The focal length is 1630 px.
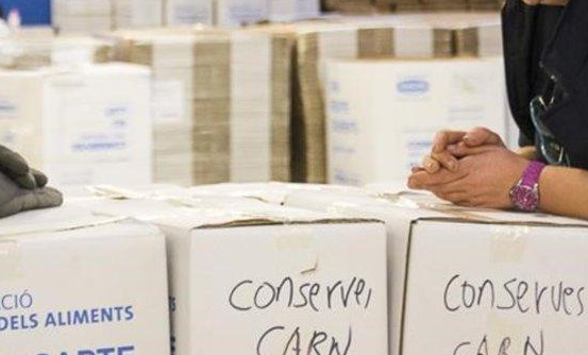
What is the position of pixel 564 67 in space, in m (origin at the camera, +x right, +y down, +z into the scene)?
(0.46, -0.19, 2.81)

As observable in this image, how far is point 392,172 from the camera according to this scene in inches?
234

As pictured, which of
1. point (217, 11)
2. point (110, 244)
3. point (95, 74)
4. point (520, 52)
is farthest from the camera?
point (217, 11)

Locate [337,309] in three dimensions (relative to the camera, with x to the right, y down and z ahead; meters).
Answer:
(0.07, 0.20, 2.53)

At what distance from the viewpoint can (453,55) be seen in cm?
659

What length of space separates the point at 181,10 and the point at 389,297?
9.97 meters

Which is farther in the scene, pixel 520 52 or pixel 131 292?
pixel 520 52

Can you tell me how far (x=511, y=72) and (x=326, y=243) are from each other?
2.51ft

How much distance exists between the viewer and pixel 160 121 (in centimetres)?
620

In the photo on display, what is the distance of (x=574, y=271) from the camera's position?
2.57m

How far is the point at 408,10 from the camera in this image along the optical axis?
43.4ft

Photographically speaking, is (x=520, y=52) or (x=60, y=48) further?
(x=60, y=48)

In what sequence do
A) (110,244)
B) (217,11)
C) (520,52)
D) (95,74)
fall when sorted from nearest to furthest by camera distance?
(110,244) < (520,52) < (95,74) < (217,11)

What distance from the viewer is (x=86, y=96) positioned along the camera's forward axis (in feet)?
18.9

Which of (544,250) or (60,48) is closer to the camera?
(544,250)

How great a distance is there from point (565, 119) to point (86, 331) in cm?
94

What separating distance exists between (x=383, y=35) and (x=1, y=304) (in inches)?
163

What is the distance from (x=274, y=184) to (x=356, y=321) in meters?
0.84

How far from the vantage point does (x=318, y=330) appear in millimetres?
2525

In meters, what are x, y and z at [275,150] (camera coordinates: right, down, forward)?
(-0.07, -0.11, 6.37)

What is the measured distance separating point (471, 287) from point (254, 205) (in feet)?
1.44

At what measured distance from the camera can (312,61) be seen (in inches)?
251

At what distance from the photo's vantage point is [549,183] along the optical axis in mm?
2761
